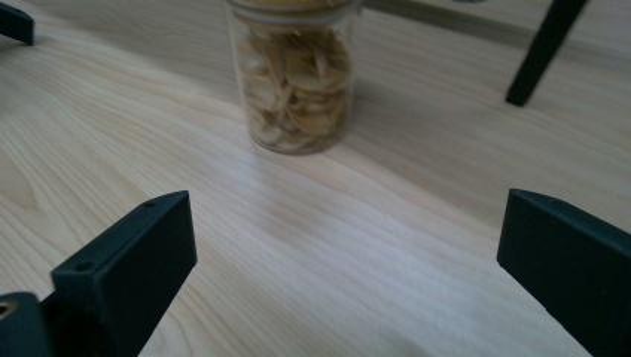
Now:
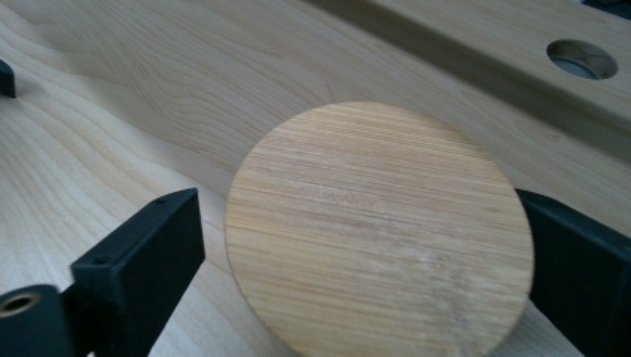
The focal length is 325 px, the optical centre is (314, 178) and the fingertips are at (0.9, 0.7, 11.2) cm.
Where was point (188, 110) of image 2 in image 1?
[173, 41]
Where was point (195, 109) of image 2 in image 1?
[179, 40]
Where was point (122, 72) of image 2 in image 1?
[117, 25]
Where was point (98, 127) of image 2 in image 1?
[104, 55]
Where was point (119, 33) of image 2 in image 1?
[110, 6]
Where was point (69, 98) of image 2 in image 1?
[78, 43]
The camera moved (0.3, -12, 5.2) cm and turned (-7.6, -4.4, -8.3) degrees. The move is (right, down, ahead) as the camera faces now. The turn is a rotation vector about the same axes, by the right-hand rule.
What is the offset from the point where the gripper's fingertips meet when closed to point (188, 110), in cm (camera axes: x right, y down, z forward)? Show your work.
In image 1: (173, 41)
Lens distortion: small
Corrected for the turn = (173, 41) rotated by (7.6, 4.4, 8.3) degrees = (218, -27)
Shift in y = -27 - 110 = -137 px
Pixels from centre = -27 - 178 = -205 px
Depth = (focal length * move down - pixels from centre * move ahead) / shift = (325 * (-12) - (-205) * 5.2) / (-137) = (-3900 - (-1066)) / (-137) = -2834 / (-137) = 20.7 cm
Right of the camera = (x - centre x) * depth / focal length = (188 - 314) * 20.7 / 325 = -8.0 cm
Down from the camera = (y - centre y) * depth / focal length = (110 - 178) * 20.7 / 325 = -4.3 cm
Offset = (right, down, depth) - fingertips = (-8.0, -4.3, 20.7) - (0.9, 0.7, 11.2) = (-8.9, -5.0, 9.5) cm
If I closed now, would that point be between the fingertips? no
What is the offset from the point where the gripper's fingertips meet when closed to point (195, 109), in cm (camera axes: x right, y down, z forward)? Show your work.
In image 1: (179, 40)
Lens distortion: small
Corrected for the turn = (179, 40) rotated by (7.6, 4.4, 8.3) degrees = (224, -27)
Shift in y = -27 - 109 = -136 px
Pixels from centre = -27 - 178 = -205 px
Depth = (focal length * move down - pixels from centre * move ahead) / shift = (325 * (-12) - (-205) * 5.2) / (-136) = (-3900 - (-1066)) / (-136) = -2834 / (-136) = 20.8 cm
Right of the camera = (x - centre x) * depth / focal length = (195 - 314) * 20.8 / 325 = -7.6 cm
Down from the camera = (y - centre y) * depth / focal length = (109 - 178) * 20.8 / 325 = -4.4 cm
Offset = (right, down, depth) - fingertips = (-7.6, -4.4, 20.8) - (0.9, 0.7, 11.2) = (-8.5, -5.1, 9.6) cm
If I closed now, would that point be between the fingertips? no
